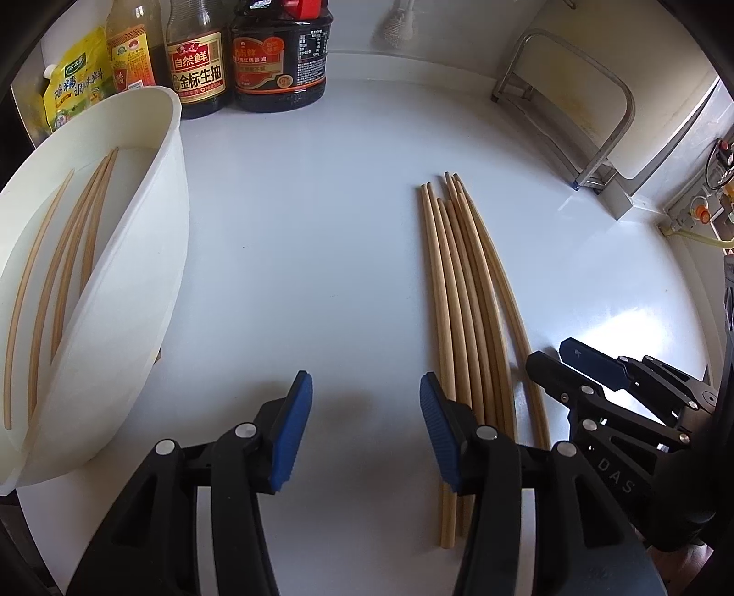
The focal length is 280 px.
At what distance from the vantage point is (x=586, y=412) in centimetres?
9.0

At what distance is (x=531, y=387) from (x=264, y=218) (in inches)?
7.86

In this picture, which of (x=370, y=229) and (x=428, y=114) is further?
(x=428, y=114)

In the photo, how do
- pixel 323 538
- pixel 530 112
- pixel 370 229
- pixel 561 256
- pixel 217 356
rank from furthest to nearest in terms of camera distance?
1. pixel 530 112
2. pixel 561 256
3. pixel 370 229
4. pixel 217 356
5. pixel 323 538

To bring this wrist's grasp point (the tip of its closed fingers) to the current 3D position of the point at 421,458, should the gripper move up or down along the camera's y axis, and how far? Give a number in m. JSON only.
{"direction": "down", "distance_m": 0.041}

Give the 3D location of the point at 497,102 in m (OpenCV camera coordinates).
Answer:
(0.215, -0.337, 0.334)

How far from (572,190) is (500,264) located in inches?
8.68

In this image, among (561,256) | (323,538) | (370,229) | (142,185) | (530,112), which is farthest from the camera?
(530,112)

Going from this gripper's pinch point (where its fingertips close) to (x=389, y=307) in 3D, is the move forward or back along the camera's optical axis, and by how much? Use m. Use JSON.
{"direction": "forward", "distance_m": 0.024}

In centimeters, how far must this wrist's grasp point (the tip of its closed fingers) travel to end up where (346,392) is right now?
1.2

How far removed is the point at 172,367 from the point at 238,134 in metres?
0.208

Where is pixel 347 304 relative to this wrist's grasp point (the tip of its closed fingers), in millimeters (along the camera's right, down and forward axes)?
(-10, -36, 21)

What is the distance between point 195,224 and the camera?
0.158 meters

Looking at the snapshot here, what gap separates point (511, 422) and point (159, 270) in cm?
19.0

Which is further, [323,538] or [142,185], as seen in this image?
[323,538]

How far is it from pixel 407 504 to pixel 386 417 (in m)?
0.048

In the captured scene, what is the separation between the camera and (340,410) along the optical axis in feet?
0.424

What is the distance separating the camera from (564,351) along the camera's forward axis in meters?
0.155

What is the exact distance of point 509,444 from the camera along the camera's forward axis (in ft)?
0.227

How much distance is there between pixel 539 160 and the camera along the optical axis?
10.64 inches

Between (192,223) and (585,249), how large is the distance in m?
0.343

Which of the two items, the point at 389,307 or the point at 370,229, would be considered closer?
the point at 389,307

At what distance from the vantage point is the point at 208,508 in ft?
0.316

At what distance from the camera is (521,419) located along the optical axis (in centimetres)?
14.0

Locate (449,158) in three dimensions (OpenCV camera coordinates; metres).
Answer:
(0.077, -0.138, 0.226)

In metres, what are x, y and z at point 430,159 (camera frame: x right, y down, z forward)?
(0.056, -0.130, 0.219)

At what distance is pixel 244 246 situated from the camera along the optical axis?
15.7cm
